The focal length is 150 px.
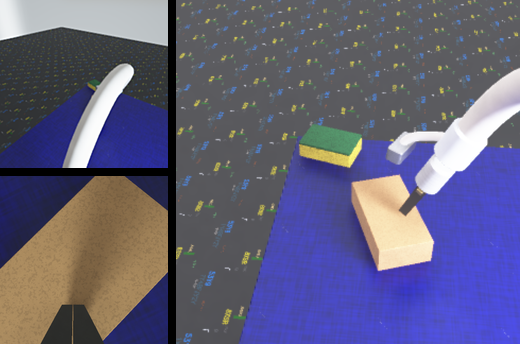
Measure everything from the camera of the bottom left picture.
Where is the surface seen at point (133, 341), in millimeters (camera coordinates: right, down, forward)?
(48, 79, 144)

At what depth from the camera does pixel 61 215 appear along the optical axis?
0.385 ft

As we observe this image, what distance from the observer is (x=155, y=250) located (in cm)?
10.9

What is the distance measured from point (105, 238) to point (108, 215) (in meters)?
0.018

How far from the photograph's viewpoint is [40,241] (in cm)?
11.5

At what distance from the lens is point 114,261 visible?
4.32 inches

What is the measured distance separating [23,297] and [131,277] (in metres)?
0.080

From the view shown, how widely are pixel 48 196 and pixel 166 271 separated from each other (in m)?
0.145

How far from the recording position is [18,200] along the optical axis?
0.174m

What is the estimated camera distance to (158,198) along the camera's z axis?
164 millimetres

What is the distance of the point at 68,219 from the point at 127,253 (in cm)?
5.2

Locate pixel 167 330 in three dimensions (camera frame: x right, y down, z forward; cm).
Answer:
(8.0, 6.8, 14.4)

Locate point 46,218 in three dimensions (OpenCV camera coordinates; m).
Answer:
(-0.043, -0.047, 0.168)

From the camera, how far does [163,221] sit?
0.112 meters

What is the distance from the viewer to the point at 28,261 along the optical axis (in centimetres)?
11.3

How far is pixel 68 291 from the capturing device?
0.108 m
